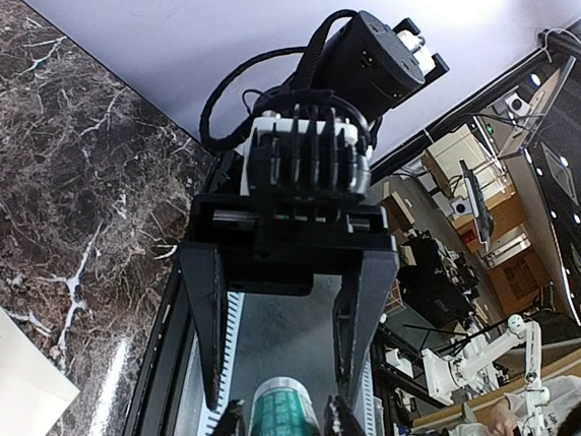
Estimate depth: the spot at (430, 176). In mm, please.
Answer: 786
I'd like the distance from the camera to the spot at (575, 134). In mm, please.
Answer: 3287
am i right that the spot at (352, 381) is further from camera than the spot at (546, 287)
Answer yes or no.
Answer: No.
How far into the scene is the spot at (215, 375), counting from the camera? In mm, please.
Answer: 148
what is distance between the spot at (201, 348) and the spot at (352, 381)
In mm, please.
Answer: 73
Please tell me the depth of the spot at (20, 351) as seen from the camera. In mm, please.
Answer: 245
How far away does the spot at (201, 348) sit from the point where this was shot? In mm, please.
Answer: 148
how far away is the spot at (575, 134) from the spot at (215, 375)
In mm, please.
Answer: 4924
